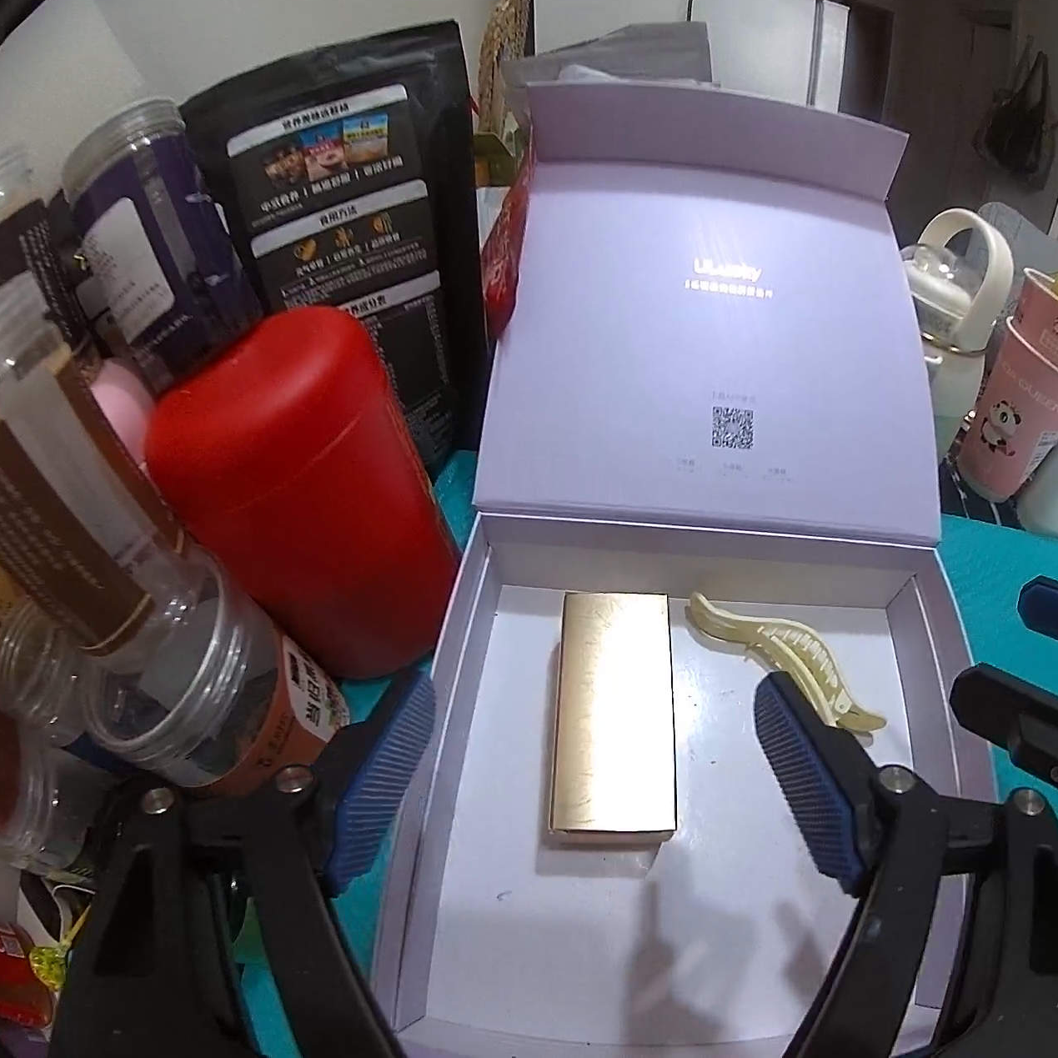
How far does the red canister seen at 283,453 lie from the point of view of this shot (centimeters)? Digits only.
13.6
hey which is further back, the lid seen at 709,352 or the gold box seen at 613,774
lid
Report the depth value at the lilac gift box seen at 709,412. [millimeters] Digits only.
219
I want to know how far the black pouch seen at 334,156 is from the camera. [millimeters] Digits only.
162
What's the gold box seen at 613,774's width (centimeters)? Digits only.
4.4
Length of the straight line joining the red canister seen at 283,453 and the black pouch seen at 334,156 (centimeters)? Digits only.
15.1
